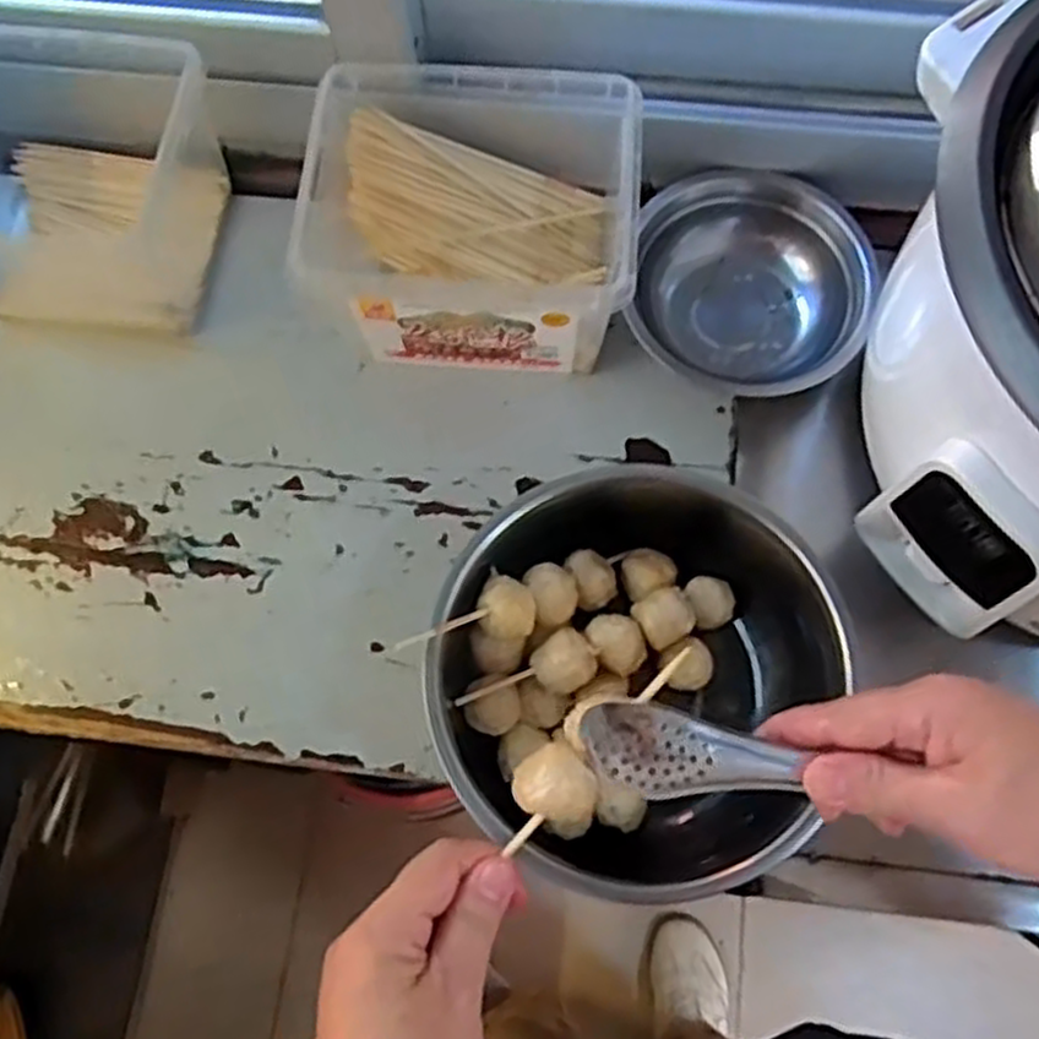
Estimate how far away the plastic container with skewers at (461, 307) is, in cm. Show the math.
Edge pixels: (292, 218), (638, 218)
Physical size ≈ 22.0 cm
Apparent size = 638 − 292 = 346 px
Focal length ≈ 920 px
Depth = focal length × physical size / apparent size = 920 × 22.0 / 346 = 58.5 cm
